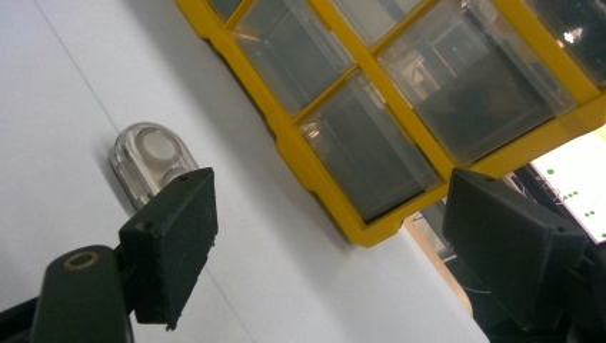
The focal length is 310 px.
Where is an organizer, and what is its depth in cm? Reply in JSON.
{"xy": [343, 186], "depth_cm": 29.5}
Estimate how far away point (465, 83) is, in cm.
23.0
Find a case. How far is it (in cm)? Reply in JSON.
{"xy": [146, 162], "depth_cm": 17.2}
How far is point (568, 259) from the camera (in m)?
0.065
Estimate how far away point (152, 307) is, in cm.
6.8
